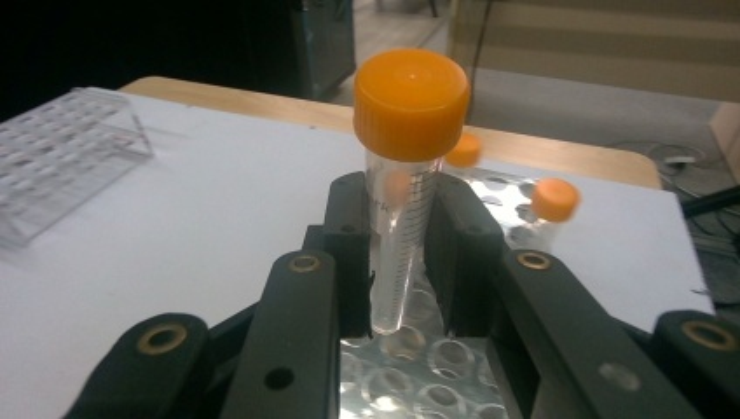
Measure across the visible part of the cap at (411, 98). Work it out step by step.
Real span ≈ 2.1 cm
Edges: (411, 49), (411, 161)
Apparent span = 161 - 49 = 112 px
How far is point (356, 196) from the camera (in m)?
0.092
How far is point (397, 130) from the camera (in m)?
0.066
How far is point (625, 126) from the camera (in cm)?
176.9
